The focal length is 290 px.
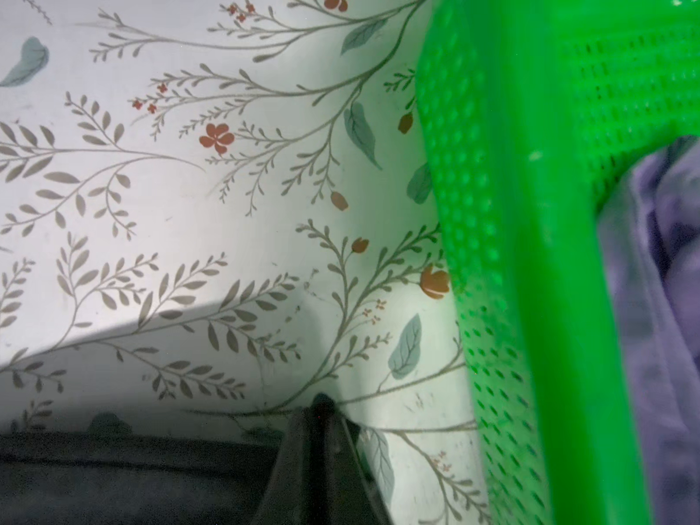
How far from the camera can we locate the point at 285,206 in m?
0.142

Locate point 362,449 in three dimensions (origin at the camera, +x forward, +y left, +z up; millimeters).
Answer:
(149, -5, -86)

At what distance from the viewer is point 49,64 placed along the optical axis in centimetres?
12.1

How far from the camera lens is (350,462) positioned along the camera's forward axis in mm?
71

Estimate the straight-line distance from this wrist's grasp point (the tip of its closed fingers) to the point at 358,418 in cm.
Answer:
6.0

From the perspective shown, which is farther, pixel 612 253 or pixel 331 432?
pixel 612 253

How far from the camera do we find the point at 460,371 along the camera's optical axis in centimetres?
16.0

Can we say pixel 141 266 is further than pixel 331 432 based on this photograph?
Yes

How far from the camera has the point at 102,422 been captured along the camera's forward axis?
0.125 metres

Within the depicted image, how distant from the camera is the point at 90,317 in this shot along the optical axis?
0.409 ft

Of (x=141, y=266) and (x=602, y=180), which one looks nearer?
(x=141, y=266)

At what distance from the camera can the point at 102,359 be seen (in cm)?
12.5

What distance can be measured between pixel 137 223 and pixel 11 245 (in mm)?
56

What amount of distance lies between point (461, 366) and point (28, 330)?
0.680 ft

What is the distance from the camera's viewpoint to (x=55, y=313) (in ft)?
0.399

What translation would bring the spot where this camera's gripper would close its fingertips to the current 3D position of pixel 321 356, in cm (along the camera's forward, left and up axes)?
(5.0, 0.4, 0.5)

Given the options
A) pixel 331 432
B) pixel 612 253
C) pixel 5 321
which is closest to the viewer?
pixel 331 432

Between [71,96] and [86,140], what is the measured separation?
21mm

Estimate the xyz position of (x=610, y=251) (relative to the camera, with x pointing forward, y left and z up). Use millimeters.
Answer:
(157, -125, 5)

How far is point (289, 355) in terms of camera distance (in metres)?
0.142

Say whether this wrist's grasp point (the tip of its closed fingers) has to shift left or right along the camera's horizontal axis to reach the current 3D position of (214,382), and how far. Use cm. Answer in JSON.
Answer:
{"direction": "left", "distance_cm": 5.4}

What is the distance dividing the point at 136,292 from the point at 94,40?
11.4 cm

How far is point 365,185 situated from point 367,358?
3.21 inches

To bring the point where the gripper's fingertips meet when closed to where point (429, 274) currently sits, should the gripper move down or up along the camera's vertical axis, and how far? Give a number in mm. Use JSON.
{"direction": "up", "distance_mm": 43}

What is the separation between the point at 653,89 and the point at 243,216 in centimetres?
23.2

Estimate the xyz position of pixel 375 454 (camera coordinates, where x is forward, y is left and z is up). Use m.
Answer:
(0.150, -0.011, -0.089)

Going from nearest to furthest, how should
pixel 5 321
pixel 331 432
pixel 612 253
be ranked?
pixel 331 432
pixel 5 321
pixel 612 253
